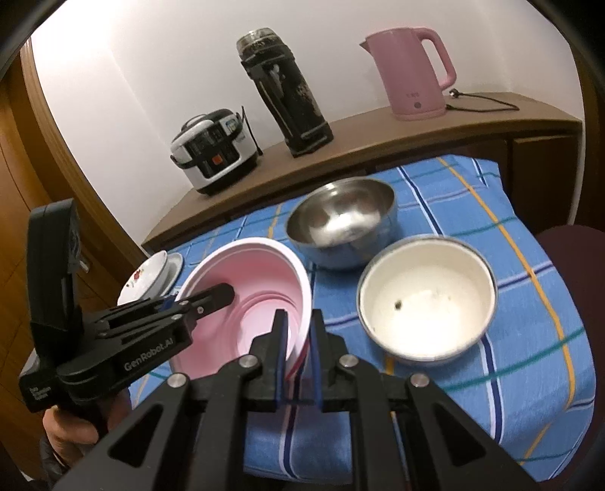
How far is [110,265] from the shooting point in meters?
0.64

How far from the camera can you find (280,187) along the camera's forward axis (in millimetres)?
463

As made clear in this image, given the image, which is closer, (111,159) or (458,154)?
(458,154)

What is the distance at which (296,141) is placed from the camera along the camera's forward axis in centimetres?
46.9

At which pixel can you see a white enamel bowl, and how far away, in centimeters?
(427, 298), 18.3 centimeters

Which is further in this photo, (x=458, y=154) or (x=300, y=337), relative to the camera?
(x=458, y=154)

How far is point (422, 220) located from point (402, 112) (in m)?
0.34

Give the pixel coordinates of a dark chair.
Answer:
(570,246)

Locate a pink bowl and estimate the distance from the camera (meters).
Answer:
[257,286], 0.186 meters

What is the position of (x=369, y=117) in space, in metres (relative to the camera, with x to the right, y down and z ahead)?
(0.219, -0.410, 0.560)

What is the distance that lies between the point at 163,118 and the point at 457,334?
109.6cm

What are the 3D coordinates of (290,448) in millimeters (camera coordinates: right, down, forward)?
(-4, 147, 134)

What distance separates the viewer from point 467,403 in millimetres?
102

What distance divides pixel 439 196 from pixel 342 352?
280mm

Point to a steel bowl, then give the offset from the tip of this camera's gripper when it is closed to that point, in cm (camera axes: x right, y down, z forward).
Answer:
(340,223), offset (5.7, -8.1, 15.9)

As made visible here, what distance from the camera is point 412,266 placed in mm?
186

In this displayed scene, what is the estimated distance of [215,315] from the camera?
0.18m

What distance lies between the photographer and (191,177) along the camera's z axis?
55.9 cm

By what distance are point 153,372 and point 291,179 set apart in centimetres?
42.3

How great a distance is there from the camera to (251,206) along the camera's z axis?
513mm
